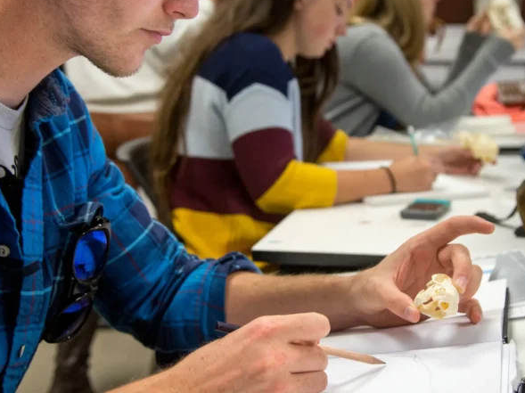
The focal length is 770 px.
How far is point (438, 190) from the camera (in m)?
1.65
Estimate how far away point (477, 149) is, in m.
1.83
